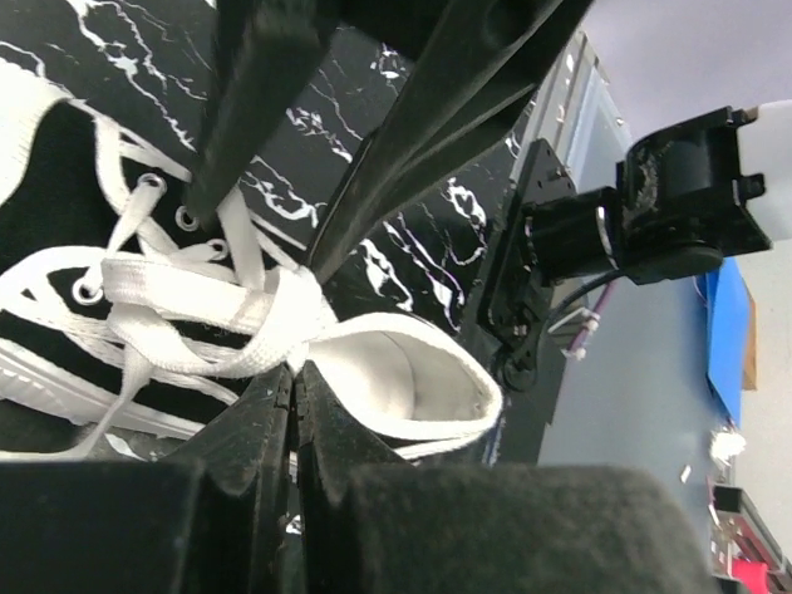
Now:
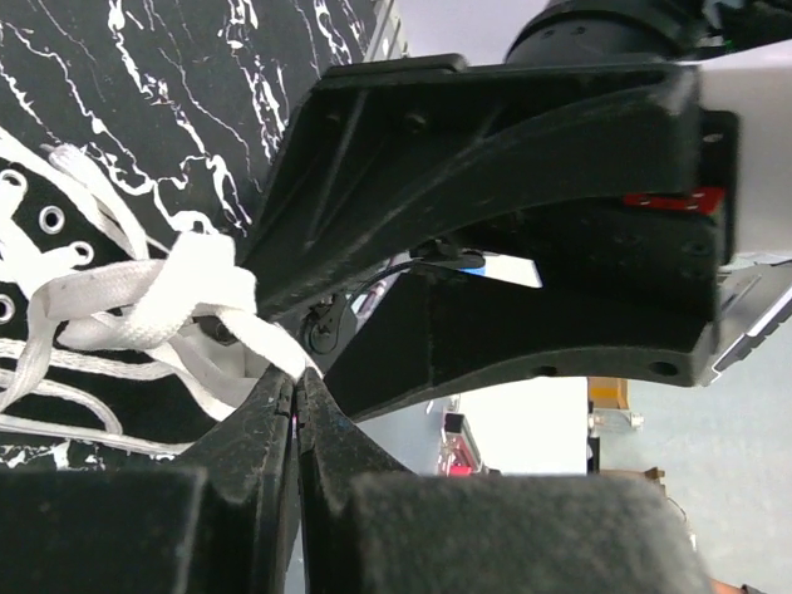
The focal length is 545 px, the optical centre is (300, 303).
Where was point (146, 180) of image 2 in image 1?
[303, 205]
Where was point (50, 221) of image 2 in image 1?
[186, 219]
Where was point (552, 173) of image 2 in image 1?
moved
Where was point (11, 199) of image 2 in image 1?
[150, 198]
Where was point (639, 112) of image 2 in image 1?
moved
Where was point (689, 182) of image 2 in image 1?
moved
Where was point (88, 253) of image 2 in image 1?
[223, 249]
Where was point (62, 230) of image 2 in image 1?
[198, 228]
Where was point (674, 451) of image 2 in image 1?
out of view
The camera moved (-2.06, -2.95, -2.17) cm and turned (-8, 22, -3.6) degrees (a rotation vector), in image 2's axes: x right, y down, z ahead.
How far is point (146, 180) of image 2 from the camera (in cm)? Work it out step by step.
Match in image 1: (303, 205)
Lens distortion: small
Corrected for the turn = (303, 205) rotated by (8, -22, 3.6) degrees = (89, 106)
Shift in y = 106 − 180 = -74 px
Pixels from centre = 106 − 303 = -197 px
Depth = (focal length × move down − pixels from centre × move ahead) ÷ shift = (545 × (-2.95) − (-197) × (-2.17)) ÷ (-74) = (-1607.75 − 427.49) ÷ (-74) = -2035.24 ÷ (-74) = 27.5 cm
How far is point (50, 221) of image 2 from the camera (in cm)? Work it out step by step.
Match in image 1: (186, 219)
Lens distortion: small
Corrected for the turn = (186, 219) rotated by (8, -22, 3.6) degrees = (-65, 99)
Shift in y = 99 − 221 = -122 px
Pixels from centre = 99 − 303 = -204 px
Depth = (focal length × move down − pixels from centre × move ahead) ÷ shift = (545 × (-2.95) − (-204) × (-2.17)) ÷ (-122) = (-1607.75 − 442.68) ÷ (-122) = -2050.43 ÷ (-122) = 16.8 cm
